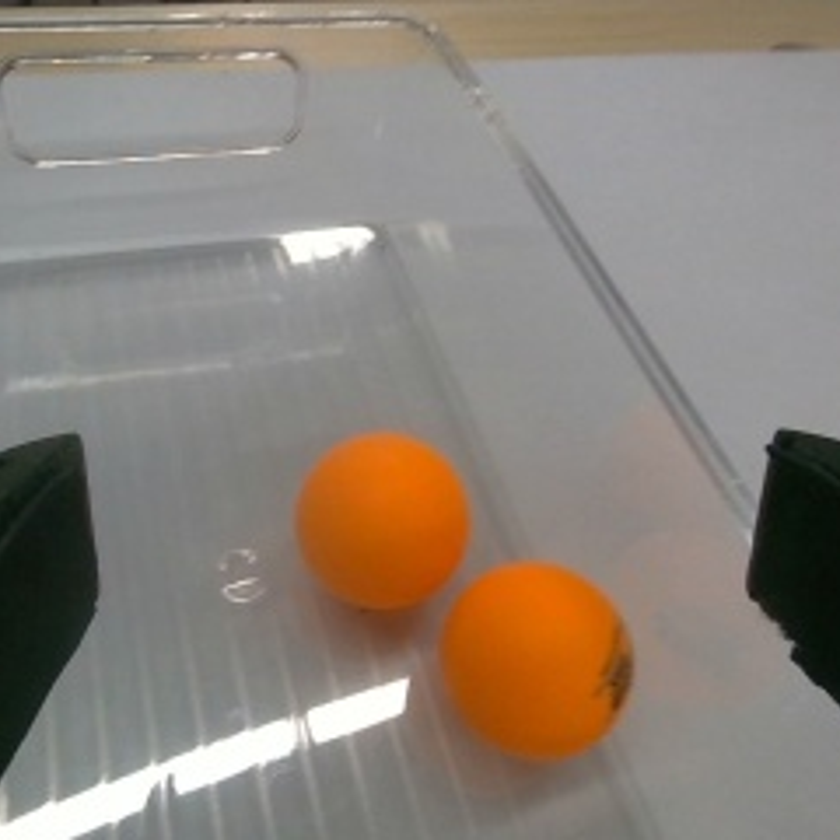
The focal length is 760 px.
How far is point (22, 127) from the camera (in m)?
0.286
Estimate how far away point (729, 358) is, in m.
0.262
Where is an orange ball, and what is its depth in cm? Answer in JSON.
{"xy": [379, 509], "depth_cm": 16.5}
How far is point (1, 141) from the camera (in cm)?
28.0
